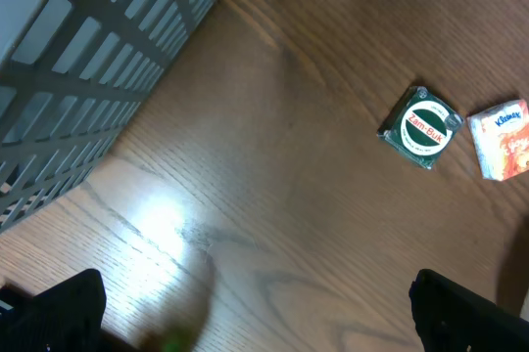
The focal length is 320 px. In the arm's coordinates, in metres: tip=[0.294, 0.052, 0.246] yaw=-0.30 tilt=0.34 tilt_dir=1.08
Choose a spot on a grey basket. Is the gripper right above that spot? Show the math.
Grey basket: pixel (27, 138)
Going straight down, the gripper lands at: (238, 178)
Error right in the image ≈ -0.102 m
Error up in the image ≈ 0.044 m
Image right, in the arm's axes = (cos(yaw), sin(yaw)) = (cos(-0.30), sin(-0.30)) = (0.955, -0.296)
Image up, in the arm's axes = (-sin(yaw), cos(yaw)) = (0.296, 0.955)
Move = error right × image right + error up × image up = -0.102 × (0.955, -0.296) + 0.044 × (0.296, 0.955) = (-0.084, 0.072) m
Target = tip + move = (0.294, 0.052) + (-0.084, 0.072) = (0.210, 0.124) m
Distance to move = √((-0.084)² + 0.072²) = 0.111 m
Lined up (within 0.02 m)? 0.111 ≥ 0.02, so no
